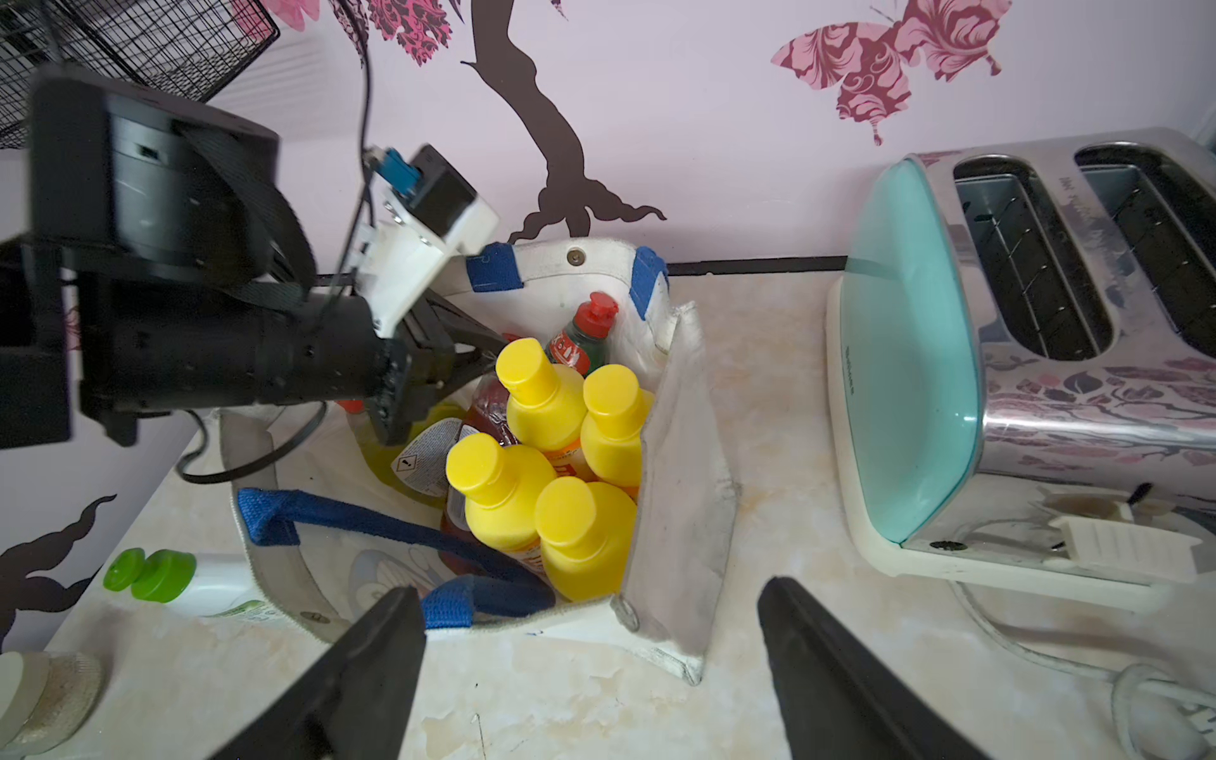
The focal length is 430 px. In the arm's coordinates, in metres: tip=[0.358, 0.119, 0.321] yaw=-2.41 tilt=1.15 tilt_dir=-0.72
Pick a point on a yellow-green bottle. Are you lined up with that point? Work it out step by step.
Yellow-green bottle: pixel (584, 513)
Going straight down, the gripper lands at: (696, 694)
Offset right in the image ~ -0.022 m
Offset up in the image ~ 0.046 m
Image right, in the arm's axes = (cos(yaw), sin(yaw)) = (cos(-2.41), sin(-2.41)) = (-0.744, -0.668)
Image up, in the arm's axes = (-sin(yaw), cos(yaw)) = (0.668, -0.744)
Move = offset right * image right + offset up * image up = -0.022 * (-0.744, -0.668) + 0.046 * (0.668, -0.744) = (0.047, -0.020) m
Target = tip + move = (0.358, 0.119) + (0.047, -0.020) = (0.405, 0.099) m
Length of the move = sqrt(0.047**2 + (-0.020)**2) = 0.051 m
Lined up (within 0.02 m)? 0.051 >= 0.02, so no
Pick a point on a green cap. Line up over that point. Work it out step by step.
Green cap: pixel (124, 571)
Going straight down, the gripper lands at: (696, 694)
Offset right in the image ~ -0.348 m
Offset up in the image ~ 0.053 m
Image right, in the arm's axes = (cos(yaw), sin(yaw)) = (cos(-2.41), sin(-2.41)) = (-0.744, -0.668)
Image up, in the arm's axes = (-sin(yaw), cos(yaw)) = (0.668, -0.744)
Move = offset right * image right + offset up * image up = -0.348 * (-0.744, -0.668) + 0.053 * (0.668, -0.744) = (0.294, 0.193) m
Target = tip + move = (0.358, 0.119) + (0.294, 0.193) = (0.652, 0.312) m
Length of the move = sqrt(0.294**2 + 0.193**2) = 0.352 m
Already lined up (within 0.02 m)? 0.352 >= 0.02, so no
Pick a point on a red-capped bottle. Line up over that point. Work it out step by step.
Red-capped bottle: pixel (576, 349)
Going straight down, the gripper lands at: (696, 694)
Offset right in the image ~ -0.056 m
Offset up in the image ~ 0.204 m
Image right, in the arm's axes = (cos(yaw), sin(yaw)) = (cos(-2.41), sin(-2.41)) = (-0.744, -0.668)
Image up, in the arm's axes = (-sin(yaw), cos(yaw)) = (0.668, -0.744)
Move = offset right * image right + offset up * image up = -0.056 * (-0.744, -0.668) + 0.204 * (0.668, -0.744) = (0.178, -0.114) m
Target = tip + move = (0.358, 0.119) + (0.178, -0.114) = (0.536, 0.005) m
Length of the move = sqrt(0.178**2 + (-0.114)**2) = 0.211 m
Already lined up (within 0.02 m)? 0.211 >= 0.02, so no
